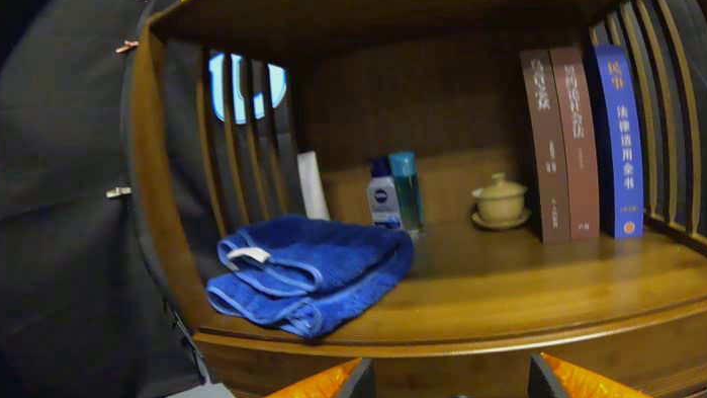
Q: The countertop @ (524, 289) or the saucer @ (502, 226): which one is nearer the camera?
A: the countertop
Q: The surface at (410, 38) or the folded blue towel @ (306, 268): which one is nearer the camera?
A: the folded blue towel @ (306, 268)
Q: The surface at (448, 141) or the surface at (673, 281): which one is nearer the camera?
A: the surface at (673, 281)
